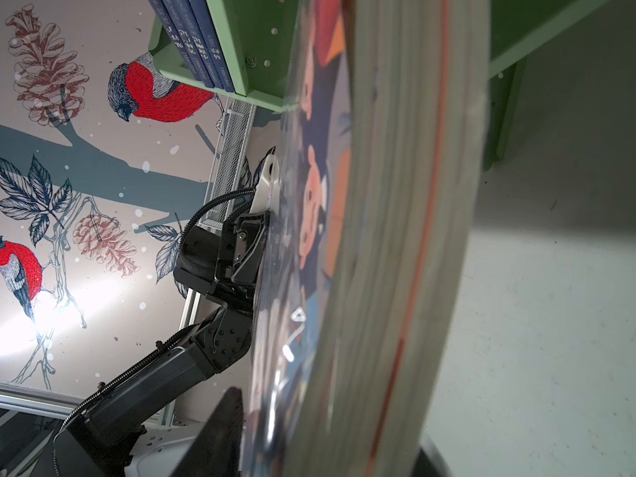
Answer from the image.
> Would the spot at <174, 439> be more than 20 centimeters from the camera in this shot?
yes
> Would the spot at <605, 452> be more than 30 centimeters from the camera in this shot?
no
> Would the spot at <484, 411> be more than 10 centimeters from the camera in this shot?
yes
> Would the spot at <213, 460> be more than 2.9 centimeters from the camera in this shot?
yes
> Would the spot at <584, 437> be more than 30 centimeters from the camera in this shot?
no
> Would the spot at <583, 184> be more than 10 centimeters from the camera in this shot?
yes
